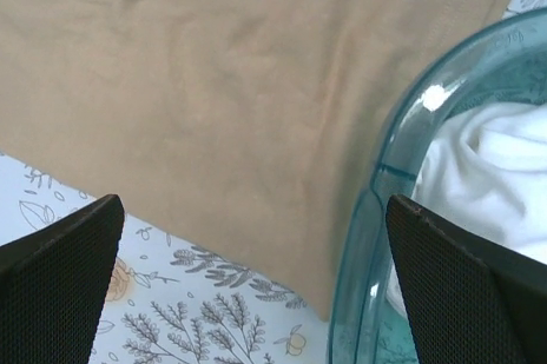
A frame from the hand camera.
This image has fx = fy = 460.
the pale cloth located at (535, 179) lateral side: right
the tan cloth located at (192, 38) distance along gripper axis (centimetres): 14
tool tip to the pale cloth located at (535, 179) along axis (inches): 1
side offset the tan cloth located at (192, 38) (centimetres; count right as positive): -4
